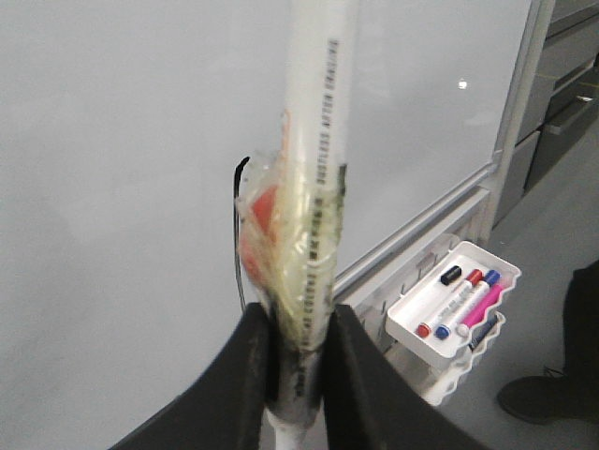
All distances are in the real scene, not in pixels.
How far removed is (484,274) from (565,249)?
1443mm

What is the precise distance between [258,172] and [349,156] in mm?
247

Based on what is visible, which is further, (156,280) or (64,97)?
(156,280)

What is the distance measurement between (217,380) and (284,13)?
0.718 feet

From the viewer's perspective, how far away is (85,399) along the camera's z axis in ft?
0.81

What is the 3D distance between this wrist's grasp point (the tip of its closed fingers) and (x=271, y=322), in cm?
1.9

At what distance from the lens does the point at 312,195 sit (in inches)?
3.68

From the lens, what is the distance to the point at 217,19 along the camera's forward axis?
0.22 meters

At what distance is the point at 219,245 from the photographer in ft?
0.91

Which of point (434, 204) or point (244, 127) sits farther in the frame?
point (434, 204)

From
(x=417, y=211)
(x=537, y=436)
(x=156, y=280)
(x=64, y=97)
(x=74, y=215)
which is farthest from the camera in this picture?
(x=537, y=436)

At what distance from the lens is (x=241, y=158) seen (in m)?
0.27

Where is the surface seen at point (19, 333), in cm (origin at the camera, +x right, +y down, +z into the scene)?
(-12.4, 5.6, 20.5)

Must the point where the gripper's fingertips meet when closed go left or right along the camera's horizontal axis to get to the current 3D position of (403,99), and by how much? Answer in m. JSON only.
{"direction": "right", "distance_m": 0.085}

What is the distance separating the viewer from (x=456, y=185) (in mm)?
552

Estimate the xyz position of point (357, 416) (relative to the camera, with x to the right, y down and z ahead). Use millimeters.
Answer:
(9, 32, 70)

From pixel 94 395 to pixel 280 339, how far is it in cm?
19.5

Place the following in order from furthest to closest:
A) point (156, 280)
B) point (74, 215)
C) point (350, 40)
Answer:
1. point (156, 280)
2. point (74, 215)
3. point (350, 40)

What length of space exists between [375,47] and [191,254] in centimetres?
18.9

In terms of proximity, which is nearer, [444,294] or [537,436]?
[444,294]

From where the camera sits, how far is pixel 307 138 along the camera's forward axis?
0.298ft

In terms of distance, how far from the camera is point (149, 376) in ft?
0.90

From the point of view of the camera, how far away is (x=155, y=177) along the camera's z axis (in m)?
0.23

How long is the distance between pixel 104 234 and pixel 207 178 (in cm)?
6.1

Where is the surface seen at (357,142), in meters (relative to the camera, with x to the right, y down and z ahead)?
(0.044, -0.049, 0.351)

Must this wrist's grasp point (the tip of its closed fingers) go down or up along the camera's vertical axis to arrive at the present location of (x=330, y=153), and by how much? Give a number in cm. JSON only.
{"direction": "up", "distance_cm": 4.4}

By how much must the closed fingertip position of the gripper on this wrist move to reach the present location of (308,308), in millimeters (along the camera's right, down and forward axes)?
(2, -11, -16)
